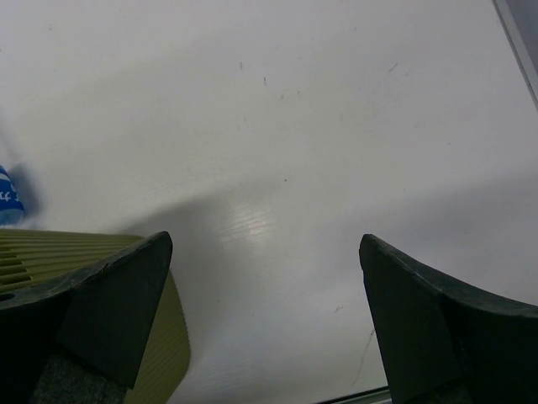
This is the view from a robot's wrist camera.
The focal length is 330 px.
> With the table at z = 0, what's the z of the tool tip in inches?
9.0 in
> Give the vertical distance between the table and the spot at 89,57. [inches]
0.0 in
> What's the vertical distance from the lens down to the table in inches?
14.8 in
